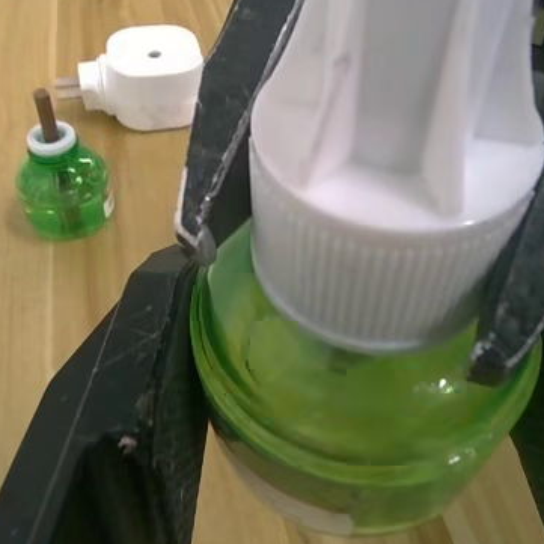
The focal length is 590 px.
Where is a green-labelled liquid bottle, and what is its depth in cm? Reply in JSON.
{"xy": [397, 154], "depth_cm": 5.3}
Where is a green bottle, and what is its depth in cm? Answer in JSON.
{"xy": [62, 178], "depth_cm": 26.3}
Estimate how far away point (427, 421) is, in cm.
6.1
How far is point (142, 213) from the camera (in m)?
0.310
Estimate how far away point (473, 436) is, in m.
0.063
